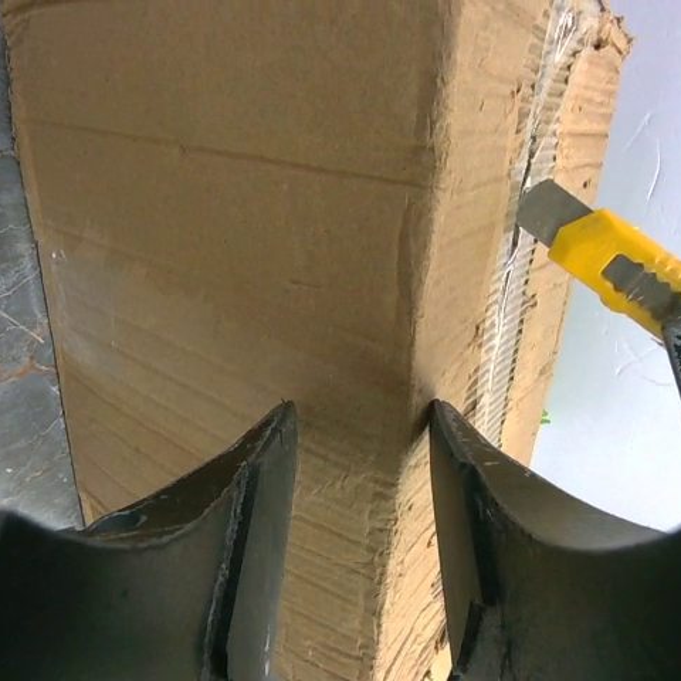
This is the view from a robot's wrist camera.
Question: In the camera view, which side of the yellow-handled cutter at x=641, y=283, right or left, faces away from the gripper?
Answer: right

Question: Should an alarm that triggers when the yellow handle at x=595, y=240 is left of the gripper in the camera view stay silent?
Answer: yes

